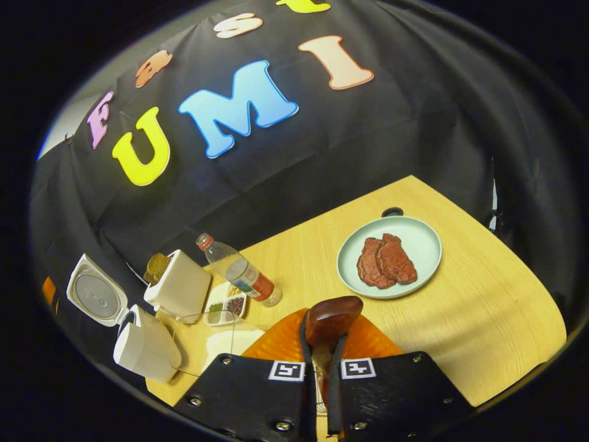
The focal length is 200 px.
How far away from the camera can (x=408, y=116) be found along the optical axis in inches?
20.05

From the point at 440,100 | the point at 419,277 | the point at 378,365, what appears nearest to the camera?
the point at 378,365

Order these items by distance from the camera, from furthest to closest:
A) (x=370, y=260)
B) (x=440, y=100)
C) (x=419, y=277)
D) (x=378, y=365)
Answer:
(x=440, y=100), (x=370, y=260), (x=419, y=277), (x=378, y=365)

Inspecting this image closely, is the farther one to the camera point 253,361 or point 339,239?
point 339,239

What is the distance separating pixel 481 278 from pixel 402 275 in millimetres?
144

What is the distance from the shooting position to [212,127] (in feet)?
1.908

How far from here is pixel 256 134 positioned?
59.5 cm

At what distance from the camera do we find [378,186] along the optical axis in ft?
2.138

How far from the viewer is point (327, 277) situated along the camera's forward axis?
1.294 ft

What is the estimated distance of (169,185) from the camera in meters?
0.666

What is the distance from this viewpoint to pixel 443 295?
21.8 cm

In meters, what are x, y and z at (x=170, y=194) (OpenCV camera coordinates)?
(-0.508, -0.123, 0.683)

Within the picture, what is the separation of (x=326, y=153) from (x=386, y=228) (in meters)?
0.366

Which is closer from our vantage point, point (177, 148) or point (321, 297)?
point (321, 297)

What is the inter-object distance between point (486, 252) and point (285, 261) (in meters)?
0.469

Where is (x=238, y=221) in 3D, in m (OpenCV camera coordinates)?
(-0.217, 0.001, 0.740)

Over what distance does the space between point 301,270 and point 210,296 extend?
328 mm

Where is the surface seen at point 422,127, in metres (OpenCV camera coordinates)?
(0.440, -0.386, 0.520)

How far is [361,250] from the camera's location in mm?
388

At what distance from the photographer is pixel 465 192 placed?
1.897ft

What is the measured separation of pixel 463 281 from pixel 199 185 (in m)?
0.820

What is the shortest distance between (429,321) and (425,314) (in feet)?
0.054

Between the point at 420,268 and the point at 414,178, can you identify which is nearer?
the point at 420,268
